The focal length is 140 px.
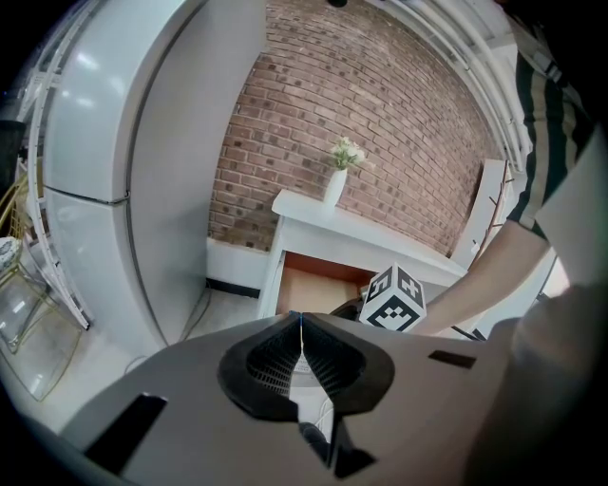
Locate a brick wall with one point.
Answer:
(380, 114)

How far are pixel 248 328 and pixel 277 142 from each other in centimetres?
80.8

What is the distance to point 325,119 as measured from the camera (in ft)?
2.020

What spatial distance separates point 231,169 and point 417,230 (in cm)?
140.1

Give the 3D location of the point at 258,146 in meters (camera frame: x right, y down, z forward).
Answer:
(-0.221, -0.496, 0.637)

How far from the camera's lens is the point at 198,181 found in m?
0.475

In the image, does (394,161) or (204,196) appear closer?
(204,196)

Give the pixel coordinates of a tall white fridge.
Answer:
(143, 172)

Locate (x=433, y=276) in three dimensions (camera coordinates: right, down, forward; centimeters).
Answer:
(44.3, 11.3, 37.6)

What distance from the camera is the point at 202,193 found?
54.5 centimetres

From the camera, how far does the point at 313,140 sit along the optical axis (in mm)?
658

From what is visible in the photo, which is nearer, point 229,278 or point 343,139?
point 343,139

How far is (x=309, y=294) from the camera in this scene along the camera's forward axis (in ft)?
1.304

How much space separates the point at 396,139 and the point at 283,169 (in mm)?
749

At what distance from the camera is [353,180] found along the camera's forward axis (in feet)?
2.556

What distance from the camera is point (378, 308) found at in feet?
0.531

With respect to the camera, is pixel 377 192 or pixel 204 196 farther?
pixel 377 192

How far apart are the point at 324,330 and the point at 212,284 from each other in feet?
3.427

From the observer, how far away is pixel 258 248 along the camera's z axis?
0.871 metres

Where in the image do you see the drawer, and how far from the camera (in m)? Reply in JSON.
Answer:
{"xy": [319, 286], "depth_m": 0.427}
